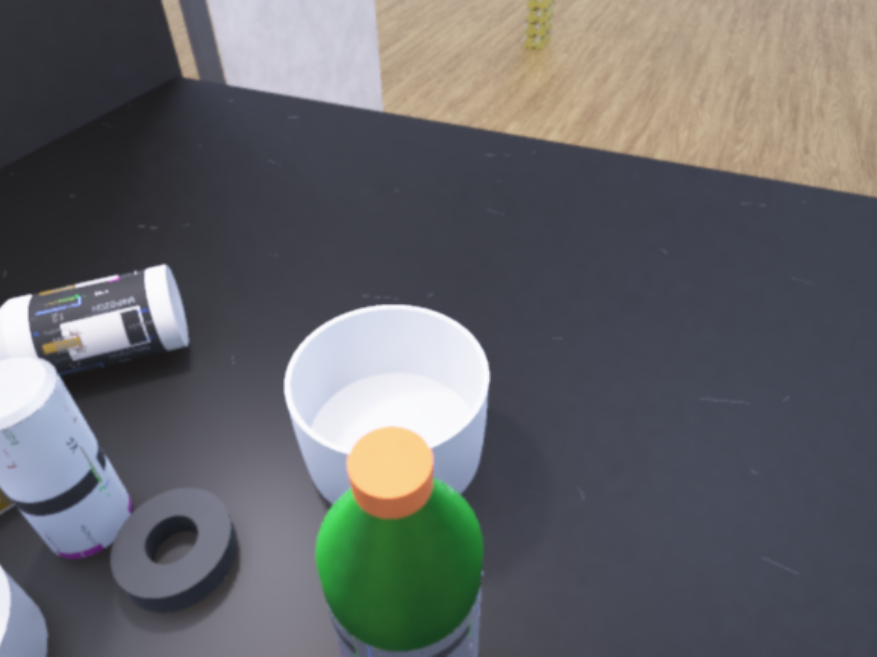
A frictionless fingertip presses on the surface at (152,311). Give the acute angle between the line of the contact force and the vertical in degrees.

52°

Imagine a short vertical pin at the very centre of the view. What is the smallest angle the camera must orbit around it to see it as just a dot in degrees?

47°

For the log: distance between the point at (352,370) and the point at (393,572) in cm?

26.3 centimeters

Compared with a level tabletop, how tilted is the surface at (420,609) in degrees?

61°

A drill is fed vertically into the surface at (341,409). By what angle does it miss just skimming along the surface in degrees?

90°

